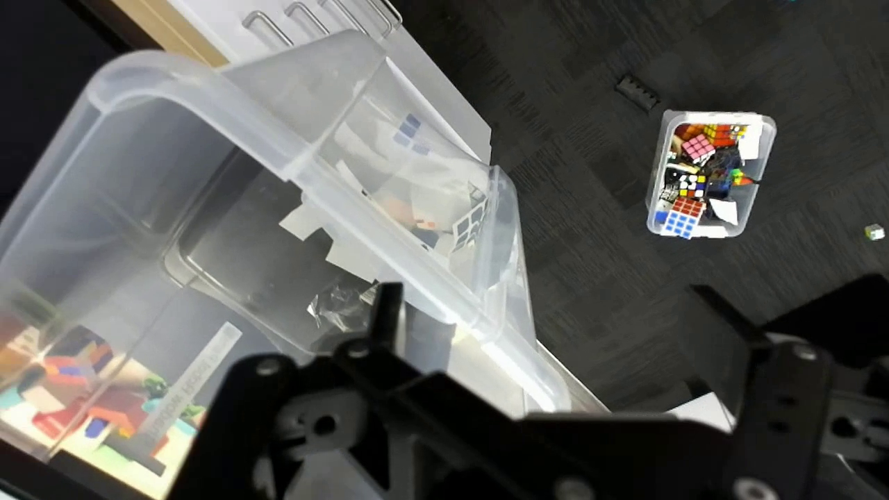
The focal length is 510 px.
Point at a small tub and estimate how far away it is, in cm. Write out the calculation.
Location: (746, 198)
Edge pixels: (696, 237), (721, 111)
Apparent size = sqrt((721 - 696)^2 + (237 - 111)^2) = 128 px
True size ≈ 33.6 cm
Distance = focal length * true size / apparent size = 510 * 33.6 / 128 = 133.9 cm
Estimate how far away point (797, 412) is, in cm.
9.0
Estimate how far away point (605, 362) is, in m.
1.81
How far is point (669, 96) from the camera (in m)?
1.34
